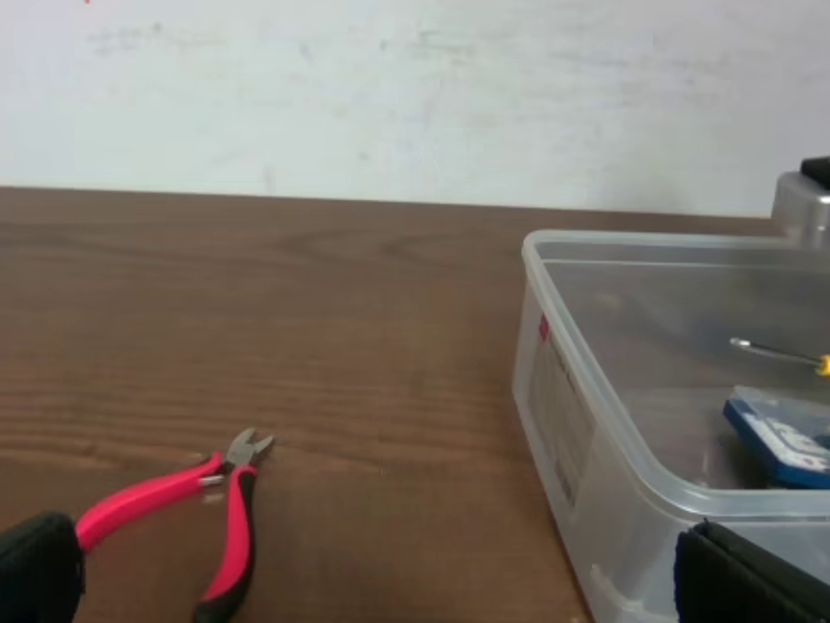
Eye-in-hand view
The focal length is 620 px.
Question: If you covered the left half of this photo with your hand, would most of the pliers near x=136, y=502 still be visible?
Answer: no

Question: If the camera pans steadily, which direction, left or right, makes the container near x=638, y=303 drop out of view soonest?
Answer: left

